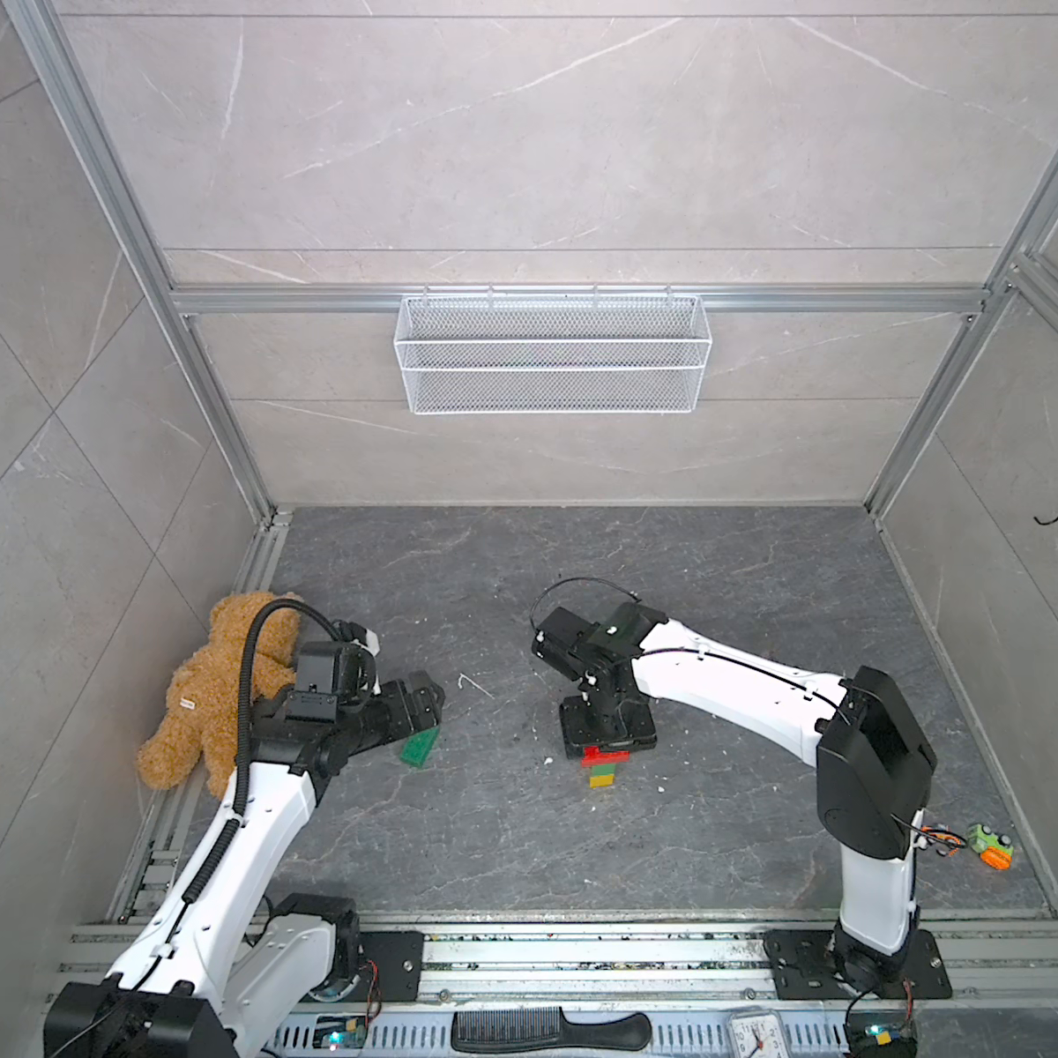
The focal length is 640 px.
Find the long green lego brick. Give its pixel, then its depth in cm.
(415, 748), 91.2 cm
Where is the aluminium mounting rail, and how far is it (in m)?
(1001, 966), 0.764 m
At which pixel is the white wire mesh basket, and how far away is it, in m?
(480, 361), 0.902 m
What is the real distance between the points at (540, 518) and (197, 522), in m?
0.584
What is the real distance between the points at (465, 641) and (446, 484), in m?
0.349
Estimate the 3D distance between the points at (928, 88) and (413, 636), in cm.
100.0
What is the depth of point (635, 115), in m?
0.769
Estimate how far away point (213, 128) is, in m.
0.784
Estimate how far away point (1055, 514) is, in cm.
83.3
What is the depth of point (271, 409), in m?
1.099
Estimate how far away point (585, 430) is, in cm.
114.1
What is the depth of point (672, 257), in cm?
90.4
